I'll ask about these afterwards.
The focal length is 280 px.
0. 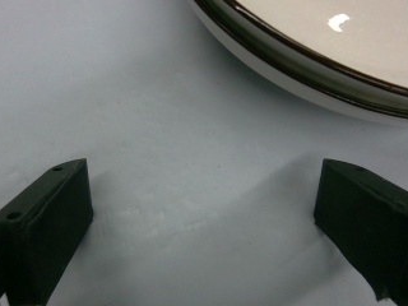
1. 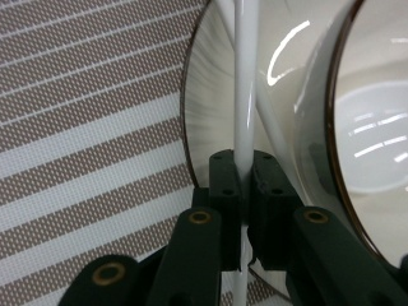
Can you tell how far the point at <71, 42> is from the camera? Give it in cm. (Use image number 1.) about 13.4 centimetres
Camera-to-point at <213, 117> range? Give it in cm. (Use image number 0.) about 11.3 centimetres
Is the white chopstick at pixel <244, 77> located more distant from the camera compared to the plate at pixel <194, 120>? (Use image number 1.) no
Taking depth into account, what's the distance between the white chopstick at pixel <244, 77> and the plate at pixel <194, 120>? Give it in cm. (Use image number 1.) about 3.7 centimetres
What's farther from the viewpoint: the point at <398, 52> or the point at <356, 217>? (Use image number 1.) the point at <398, 52>
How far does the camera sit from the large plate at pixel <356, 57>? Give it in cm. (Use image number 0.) about 11.3 centimetres
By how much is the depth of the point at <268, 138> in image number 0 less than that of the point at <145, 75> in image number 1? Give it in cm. 2.4 centimetres
